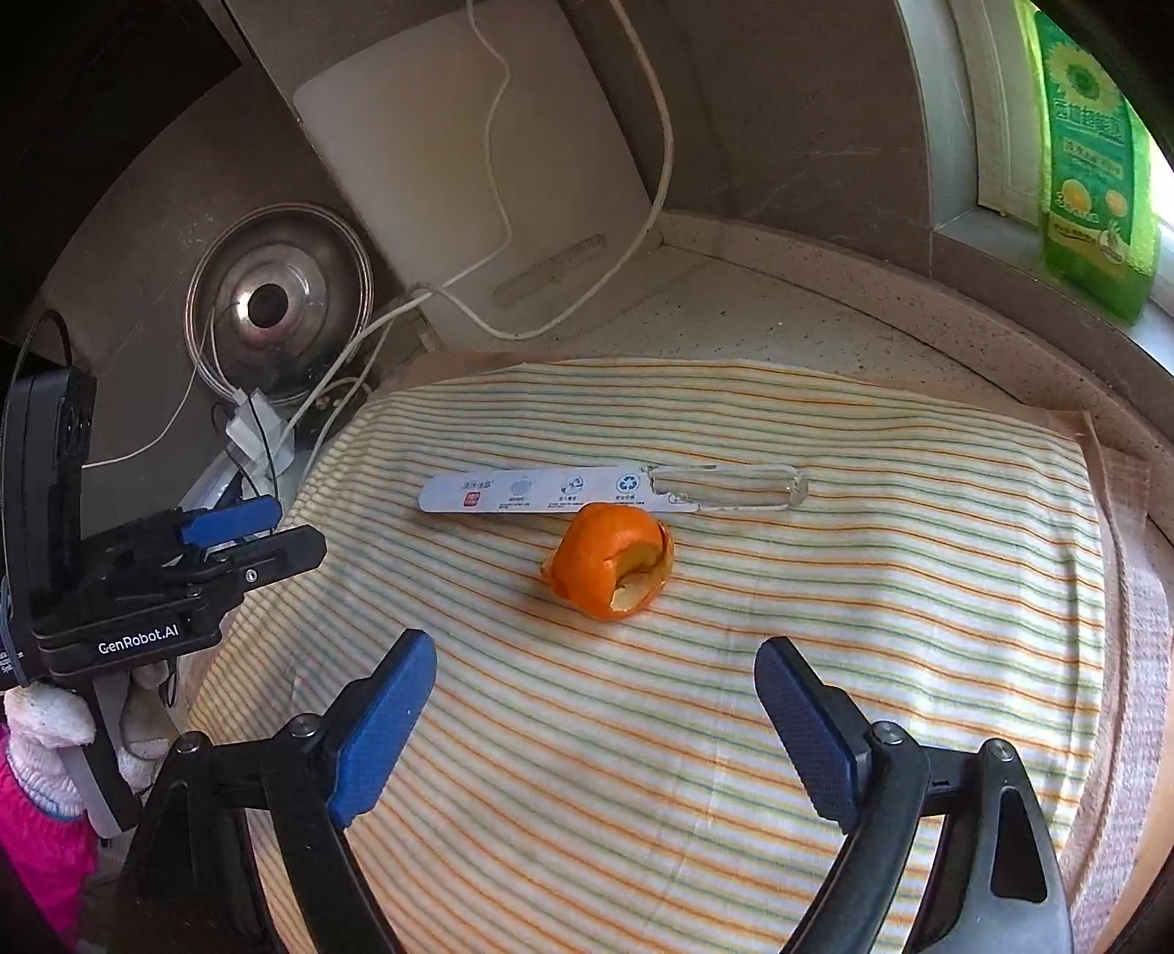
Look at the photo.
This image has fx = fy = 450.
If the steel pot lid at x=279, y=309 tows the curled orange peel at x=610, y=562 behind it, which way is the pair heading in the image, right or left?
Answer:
left
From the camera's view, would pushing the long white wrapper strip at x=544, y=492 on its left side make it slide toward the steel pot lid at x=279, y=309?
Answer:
no
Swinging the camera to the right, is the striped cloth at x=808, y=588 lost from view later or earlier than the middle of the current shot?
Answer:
later
